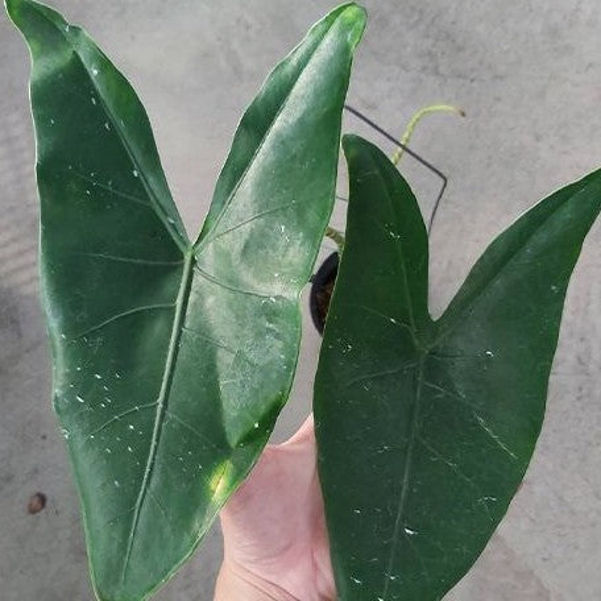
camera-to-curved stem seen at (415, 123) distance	90.7cm.
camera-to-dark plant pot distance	109.5cm.
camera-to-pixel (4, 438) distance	121.5cm.
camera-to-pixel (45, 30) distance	69.4cm.
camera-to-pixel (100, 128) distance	70.5cm.
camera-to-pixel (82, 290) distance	69.9cm.
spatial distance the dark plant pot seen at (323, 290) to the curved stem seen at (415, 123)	23.4cm.
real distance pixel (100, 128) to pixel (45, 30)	6.2cm.
